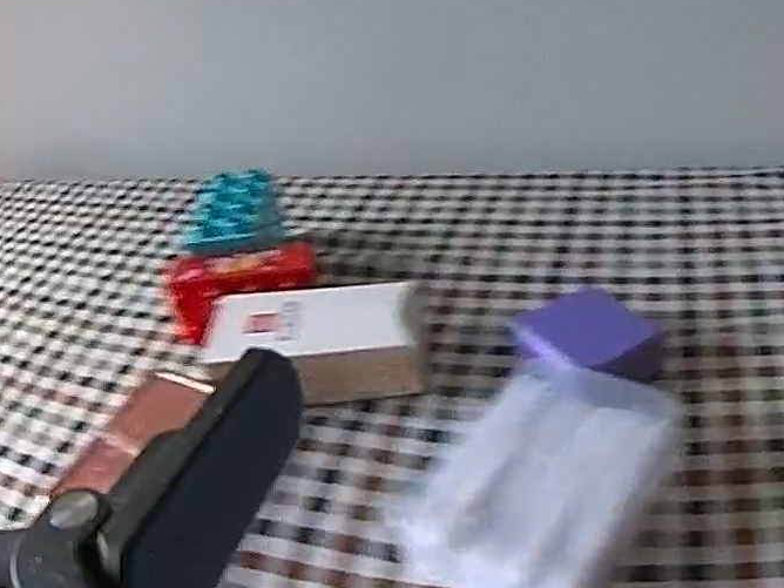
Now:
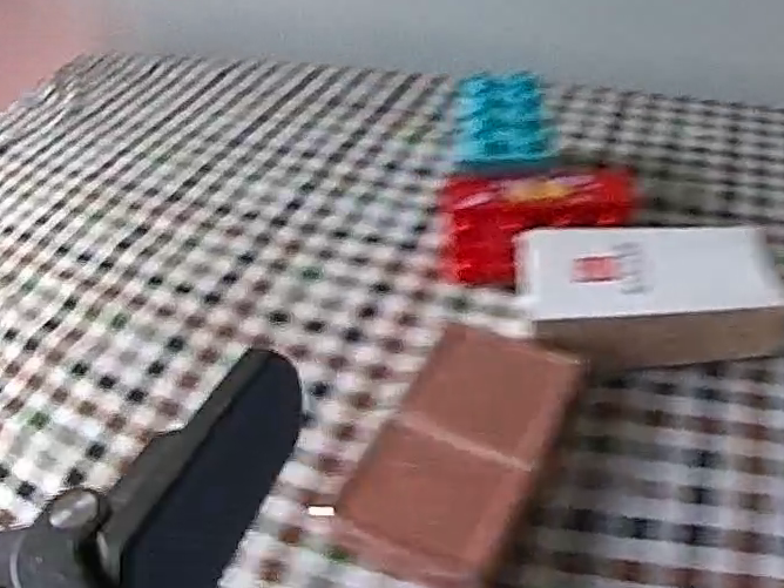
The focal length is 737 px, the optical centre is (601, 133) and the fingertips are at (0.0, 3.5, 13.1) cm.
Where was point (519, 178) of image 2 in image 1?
[227, 256]
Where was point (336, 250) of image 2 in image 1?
[114, 325]
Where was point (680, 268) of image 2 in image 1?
[328, 318]
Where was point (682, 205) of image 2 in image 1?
[391, 271]
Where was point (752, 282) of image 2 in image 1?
[387, 326]
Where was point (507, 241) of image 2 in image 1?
[207, 306]
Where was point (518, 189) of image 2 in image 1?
[222, 264]
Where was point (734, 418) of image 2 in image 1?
[368, 444]
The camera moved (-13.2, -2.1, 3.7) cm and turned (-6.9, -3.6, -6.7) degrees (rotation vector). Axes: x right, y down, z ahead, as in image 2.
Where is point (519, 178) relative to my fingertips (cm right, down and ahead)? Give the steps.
In image 1: (227, 256)
Lens distortion: too large to triangulate
Depth by eye ≈ 28.2 cm
Right of the camera = (x - centre x) × depth / focal length = (519 - 601) × 28.2 / 737 = -3.1 cm
Down from the camera = (y - centre y) × depth / focal length = (178 - 133) × 28.2 / 737 = 1.7 cm
From the fingertips = (right, down, depth) - fingertips = (-3.1, 1.7, 28.2) - (0.0, 3.5, 13.1) = (-3.1, -1.8, 15.1) cm
Between the fingers? no
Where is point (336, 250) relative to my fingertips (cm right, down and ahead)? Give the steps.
In image 1: (114, 325)
Lens distortion: too large to triangulate
Depth by eye ≈ 31.7 cm
Right of the camera ≈ -12.1 cm
Down from the camera ≈ 5.3 cm
From the fingertips = (right, down, depth) - fingertips = (-12.1, 5.3, 31.7) - (0.0, 3.5, 13.1) = (-12.1, 1.8, 18.6) cm
Between the fingers? no
